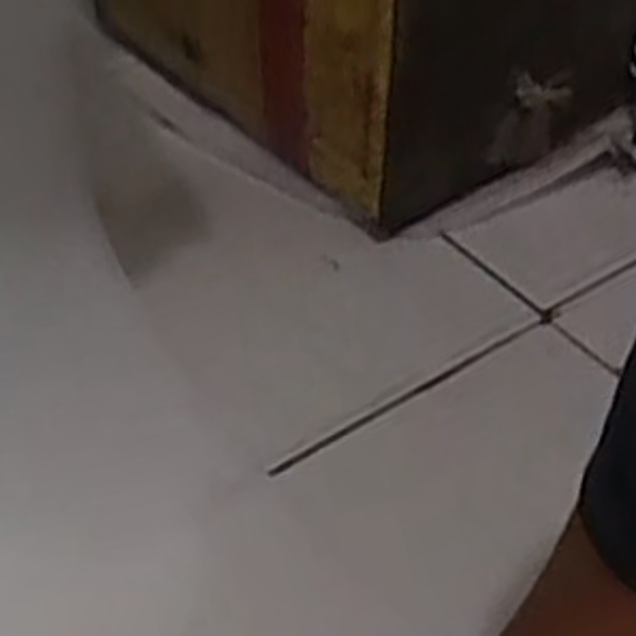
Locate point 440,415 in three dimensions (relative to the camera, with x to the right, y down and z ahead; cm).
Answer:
(7.1, 5.7, 72.0)

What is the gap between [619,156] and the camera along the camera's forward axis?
869 millimetres

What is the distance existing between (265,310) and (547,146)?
0.776 ft

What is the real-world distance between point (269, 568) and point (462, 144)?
316 mm

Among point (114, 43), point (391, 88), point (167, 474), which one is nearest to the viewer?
point (167, 474)

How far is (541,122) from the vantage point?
84.1cm

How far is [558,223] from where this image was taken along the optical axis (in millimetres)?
838

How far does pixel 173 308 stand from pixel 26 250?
0.333ft

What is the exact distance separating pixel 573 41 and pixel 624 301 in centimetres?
18.1

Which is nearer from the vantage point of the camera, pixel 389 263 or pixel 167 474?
pixel 167 474

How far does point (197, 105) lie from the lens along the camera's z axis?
3.053 ft

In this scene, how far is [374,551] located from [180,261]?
0.784ft

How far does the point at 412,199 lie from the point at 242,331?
147 millimetres

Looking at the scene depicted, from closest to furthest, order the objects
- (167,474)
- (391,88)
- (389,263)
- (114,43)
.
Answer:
(167,474) → (391,88) → (389,263) → (114,43)

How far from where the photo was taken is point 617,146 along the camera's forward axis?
34.39 inches

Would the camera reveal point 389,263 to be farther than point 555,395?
Yes

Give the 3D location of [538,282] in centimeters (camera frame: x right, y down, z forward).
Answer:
(14.2, -2.2, 80.3)

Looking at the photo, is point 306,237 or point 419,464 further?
point 306,237

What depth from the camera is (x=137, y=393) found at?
69.2cm

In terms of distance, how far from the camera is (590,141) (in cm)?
86.9

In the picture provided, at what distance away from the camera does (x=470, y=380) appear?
73.8 cm

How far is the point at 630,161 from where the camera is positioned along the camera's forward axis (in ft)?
2.851

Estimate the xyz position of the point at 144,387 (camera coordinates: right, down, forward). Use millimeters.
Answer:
(-102, 41, 700)
